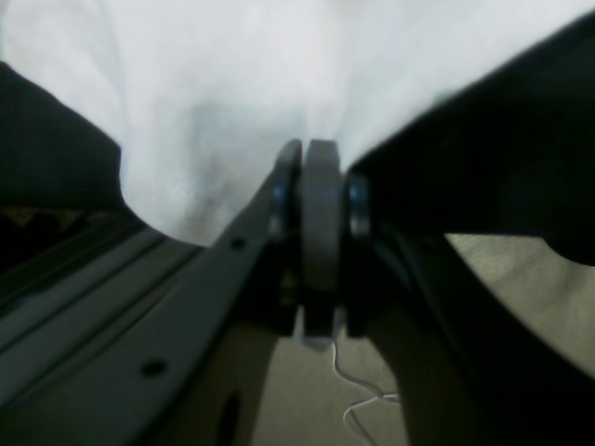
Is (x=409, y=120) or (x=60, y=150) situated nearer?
(x=409, y=120)

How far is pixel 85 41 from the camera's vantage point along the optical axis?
13.9 centimetres

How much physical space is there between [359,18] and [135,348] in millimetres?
82

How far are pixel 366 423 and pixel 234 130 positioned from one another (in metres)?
1.220

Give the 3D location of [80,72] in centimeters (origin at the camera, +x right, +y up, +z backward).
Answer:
(-6.7, 4.7, -14.5)

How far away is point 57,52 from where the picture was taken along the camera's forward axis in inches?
5.72

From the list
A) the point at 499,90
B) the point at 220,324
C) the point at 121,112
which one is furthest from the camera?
the point at 121,112

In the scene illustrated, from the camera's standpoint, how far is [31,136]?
6.75 inches

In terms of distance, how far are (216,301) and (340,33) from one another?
67 millimetres

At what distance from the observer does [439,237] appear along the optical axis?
85mm

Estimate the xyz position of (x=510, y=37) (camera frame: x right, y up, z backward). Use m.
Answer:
(0.044, 0.038, -0.089)

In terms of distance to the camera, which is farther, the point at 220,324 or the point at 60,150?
the point at 60,150

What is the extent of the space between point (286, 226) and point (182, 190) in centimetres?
5.4

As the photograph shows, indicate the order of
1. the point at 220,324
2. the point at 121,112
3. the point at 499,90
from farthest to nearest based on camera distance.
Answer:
the point at 121,112 → the point at 499,90 → the point at 220,324

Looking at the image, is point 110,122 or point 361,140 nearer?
point 361,140

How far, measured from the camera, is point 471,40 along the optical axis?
0.091 m

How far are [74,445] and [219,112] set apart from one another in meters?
0.091

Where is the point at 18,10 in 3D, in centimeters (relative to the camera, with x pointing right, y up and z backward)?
(-8.6, 6.6, -14.4)

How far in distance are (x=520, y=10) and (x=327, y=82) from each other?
44mm

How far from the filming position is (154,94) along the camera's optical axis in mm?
125

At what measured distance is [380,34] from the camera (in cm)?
9.9

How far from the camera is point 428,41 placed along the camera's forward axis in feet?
0.315

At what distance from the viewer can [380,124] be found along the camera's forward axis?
99mm
